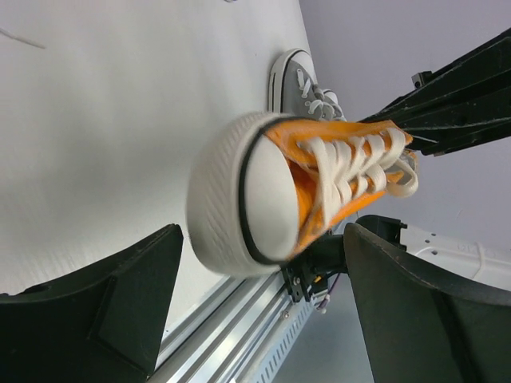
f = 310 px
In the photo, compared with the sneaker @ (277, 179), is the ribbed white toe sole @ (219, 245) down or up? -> down
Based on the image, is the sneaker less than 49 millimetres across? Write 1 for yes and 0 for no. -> 0
